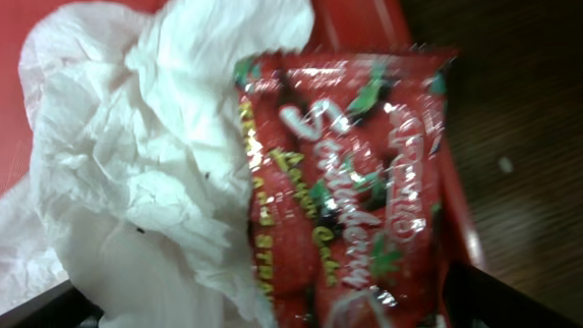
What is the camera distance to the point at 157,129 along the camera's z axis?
0.282 ft

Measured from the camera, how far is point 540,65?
0.112 metres

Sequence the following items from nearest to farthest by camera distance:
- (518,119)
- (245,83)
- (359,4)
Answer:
(245,83) < (359,4) < (518,119)

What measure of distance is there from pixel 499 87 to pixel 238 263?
0.102 m

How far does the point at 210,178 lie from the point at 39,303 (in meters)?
0.043

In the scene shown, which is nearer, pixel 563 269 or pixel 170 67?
pixel 170 67

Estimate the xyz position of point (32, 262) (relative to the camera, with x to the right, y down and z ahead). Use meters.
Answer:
(-0.081, 0.031, 0.101)

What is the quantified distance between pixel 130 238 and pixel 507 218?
124 millimetres

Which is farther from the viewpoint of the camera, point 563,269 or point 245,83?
point 563,269

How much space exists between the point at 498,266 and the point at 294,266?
0.294 ft

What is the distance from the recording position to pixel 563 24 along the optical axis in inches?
4.34

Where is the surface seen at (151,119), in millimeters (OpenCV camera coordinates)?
(-37, -12, 86)

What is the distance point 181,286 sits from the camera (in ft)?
0.279

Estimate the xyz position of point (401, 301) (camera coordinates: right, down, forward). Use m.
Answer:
(0.028, 0.035, 0.084)

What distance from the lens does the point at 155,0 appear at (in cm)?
9.6

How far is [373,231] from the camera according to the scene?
0.080 m

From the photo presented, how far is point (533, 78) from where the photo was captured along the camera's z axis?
112mm

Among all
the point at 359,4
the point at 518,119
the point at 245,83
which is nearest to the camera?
the point at 245,83

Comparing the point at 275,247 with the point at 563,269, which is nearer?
the point at 275,247

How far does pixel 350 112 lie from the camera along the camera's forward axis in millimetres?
74

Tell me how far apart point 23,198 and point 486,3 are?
0.523 feet

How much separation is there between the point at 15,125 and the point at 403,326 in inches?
4.94

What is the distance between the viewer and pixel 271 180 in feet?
0.239
